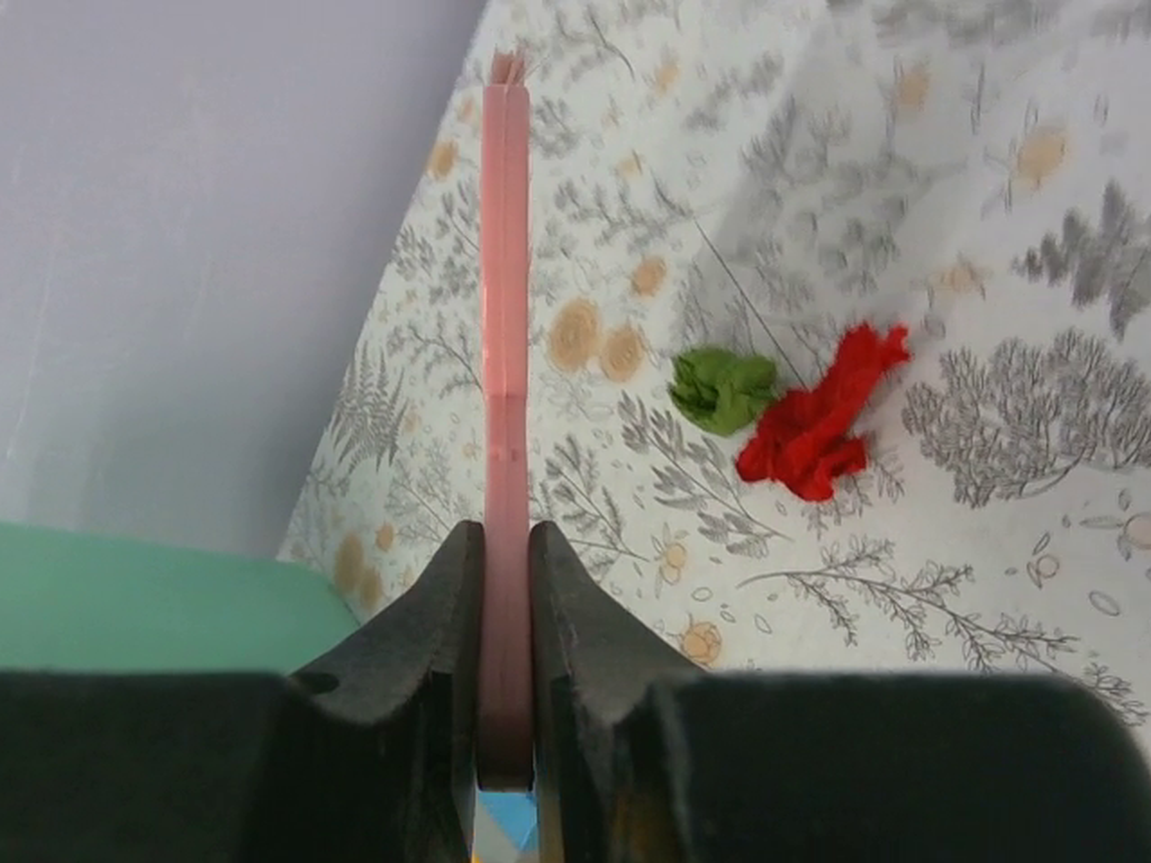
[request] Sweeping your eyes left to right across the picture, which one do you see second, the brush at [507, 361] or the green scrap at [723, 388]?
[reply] the green scrap
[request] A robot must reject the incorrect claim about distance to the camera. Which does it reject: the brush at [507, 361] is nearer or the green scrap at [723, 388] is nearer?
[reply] the green scrap is nearer
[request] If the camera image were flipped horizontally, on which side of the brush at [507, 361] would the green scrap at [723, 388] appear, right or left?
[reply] left
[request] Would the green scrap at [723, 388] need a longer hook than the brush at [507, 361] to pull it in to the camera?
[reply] yes
